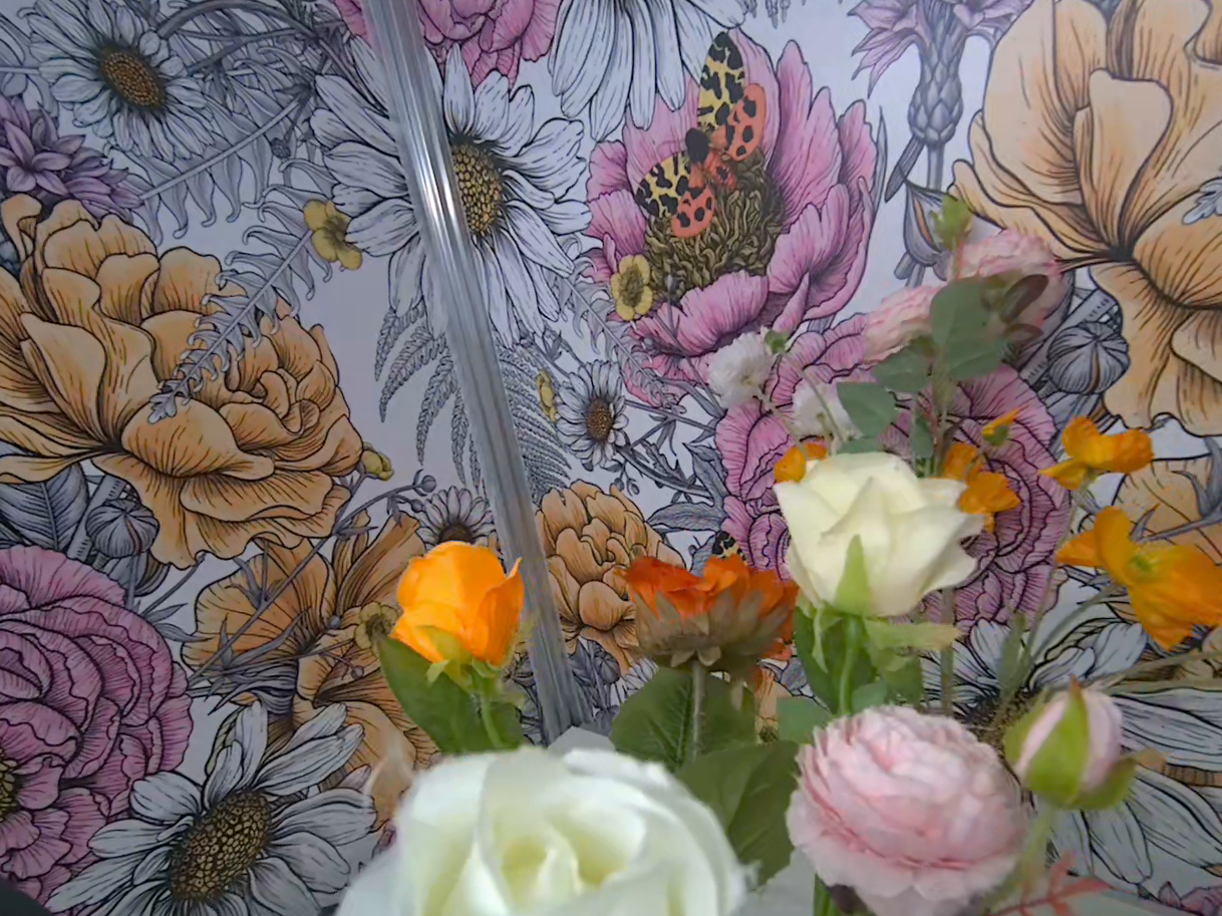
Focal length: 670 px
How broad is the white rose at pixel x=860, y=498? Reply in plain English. Somewhere near 0.070 meters.
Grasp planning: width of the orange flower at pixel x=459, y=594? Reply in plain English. Maybe 0.057 meters.
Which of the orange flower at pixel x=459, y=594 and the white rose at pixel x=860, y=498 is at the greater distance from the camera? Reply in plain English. The orange flower lies farther out.
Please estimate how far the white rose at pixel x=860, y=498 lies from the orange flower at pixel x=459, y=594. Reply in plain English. Roughly 0.178 meters.
